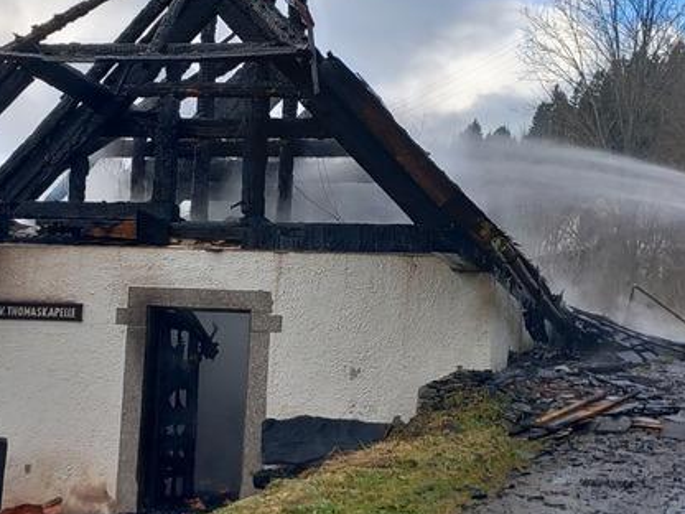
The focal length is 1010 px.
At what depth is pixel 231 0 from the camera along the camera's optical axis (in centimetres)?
1016

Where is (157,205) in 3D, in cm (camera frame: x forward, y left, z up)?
(1080, 199, 56)

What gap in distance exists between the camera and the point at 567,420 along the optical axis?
8.66 metres

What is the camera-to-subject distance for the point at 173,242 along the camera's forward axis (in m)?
10.6

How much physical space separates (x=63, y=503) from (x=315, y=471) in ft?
11.2

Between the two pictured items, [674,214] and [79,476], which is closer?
[79,476]

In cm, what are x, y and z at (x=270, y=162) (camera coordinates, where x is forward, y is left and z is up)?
(1445, 103, 136)

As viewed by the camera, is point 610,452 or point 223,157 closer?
point 610,452

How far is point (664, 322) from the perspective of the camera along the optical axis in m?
22.7

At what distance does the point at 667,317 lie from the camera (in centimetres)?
2524

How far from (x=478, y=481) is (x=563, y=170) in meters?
16.3

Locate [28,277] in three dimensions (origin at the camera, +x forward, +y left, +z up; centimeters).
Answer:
(1069, 335, -22)

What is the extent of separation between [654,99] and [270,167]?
21.0 meters

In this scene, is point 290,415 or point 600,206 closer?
point 290,415

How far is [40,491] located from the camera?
33.9 feet

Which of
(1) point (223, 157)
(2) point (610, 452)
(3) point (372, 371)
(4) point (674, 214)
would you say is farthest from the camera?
(4) point (674, 214)

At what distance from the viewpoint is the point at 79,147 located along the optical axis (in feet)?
37.9

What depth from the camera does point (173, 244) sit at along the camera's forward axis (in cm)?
1058

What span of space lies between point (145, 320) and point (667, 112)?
2543 centimetres

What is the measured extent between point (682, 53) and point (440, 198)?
26.3 meters

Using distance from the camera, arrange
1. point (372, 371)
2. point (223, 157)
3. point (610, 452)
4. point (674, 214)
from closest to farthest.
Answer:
point (610, 452) → point (372, 371) → point (223, 157) → point (674, 214)

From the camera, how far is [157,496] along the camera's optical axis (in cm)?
1097

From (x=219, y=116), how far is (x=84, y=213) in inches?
134
